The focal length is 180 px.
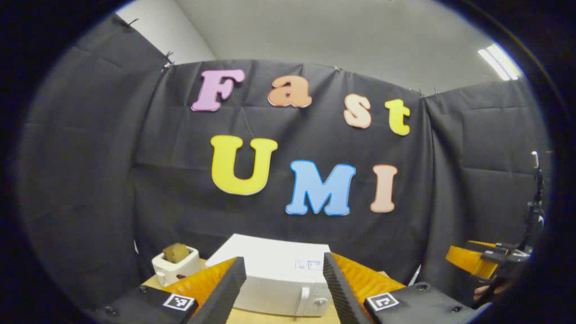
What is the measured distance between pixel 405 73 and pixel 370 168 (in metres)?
2.686

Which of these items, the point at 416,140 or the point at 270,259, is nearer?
the point at 270,259

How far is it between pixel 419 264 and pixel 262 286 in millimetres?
1168

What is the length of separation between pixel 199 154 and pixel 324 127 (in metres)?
0.709

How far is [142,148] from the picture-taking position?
802mm

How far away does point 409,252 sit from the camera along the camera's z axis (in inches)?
33.36

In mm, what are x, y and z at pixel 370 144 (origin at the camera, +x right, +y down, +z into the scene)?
(500, -125, 1002)

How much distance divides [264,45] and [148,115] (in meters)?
2.430

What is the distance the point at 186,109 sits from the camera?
92.5 centimetres

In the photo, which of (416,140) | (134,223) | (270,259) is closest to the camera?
(270,259)

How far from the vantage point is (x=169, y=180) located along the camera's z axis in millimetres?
824

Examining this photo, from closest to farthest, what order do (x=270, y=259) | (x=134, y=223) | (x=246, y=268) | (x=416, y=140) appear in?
(x=246, y=268)
(x=270, y=259)
(x=134, y=223)
(x=416, y=140)

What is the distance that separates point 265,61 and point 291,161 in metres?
0.844

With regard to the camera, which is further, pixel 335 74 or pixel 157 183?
pixel 335 74

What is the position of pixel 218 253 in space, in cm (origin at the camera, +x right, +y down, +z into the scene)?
(-24.3, 35.9, 51.7)

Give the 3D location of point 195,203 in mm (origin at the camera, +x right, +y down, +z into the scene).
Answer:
(-495, 243, 841)

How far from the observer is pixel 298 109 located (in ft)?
3.294

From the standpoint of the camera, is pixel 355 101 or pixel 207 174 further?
pixel 355 101

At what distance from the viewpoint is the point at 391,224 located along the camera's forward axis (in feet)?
3.035

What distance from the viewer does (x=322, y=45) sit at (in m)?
2.162

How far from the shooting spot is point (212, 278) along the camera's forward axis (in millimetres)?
91

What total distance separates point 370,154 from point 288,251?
0.761 m

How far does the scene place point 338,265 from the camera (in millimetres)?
108
